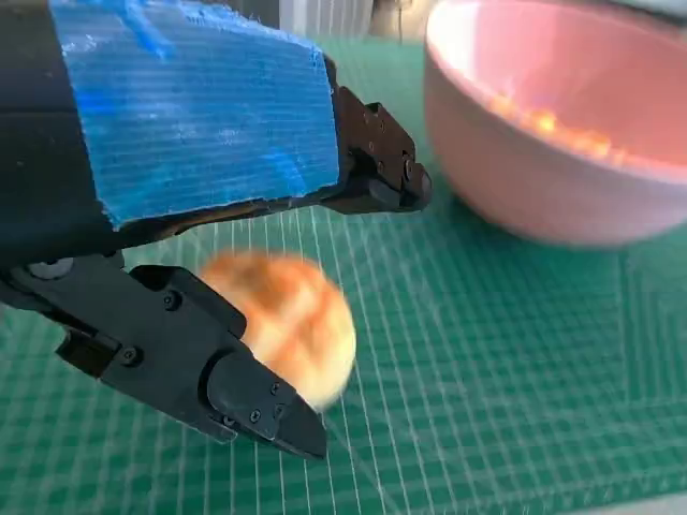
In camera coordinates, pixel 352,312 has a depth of 22cm.
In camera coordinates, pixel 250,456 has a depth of 17cm.
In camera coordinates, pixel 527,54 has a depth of 30cm.
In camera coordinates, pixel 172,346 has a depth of 8cm.
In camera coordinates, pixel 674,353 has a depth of 23cm.
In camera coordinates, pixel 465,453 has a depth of 18cm.
